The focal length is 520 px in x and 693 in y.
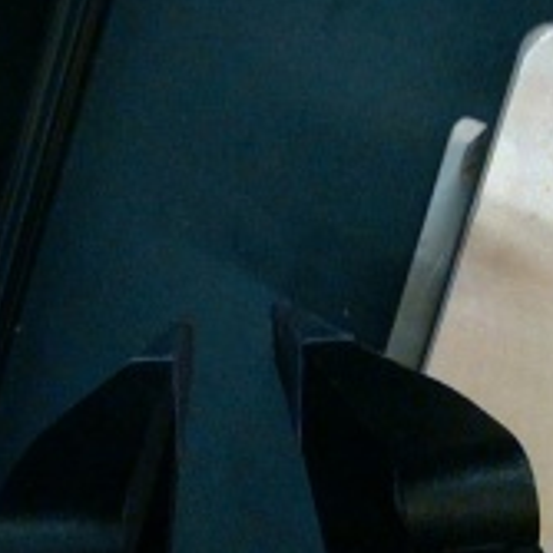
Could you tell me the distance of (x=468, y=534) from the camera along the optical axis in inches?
2.97

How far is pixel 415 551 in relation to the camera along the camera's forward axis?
0.244 feet

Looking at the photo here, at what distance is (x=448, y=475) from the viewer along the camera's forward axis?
0.249 ft

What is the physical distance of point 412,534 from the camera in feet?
0.243

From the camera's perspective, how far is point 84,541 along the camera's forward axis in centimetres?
6.8
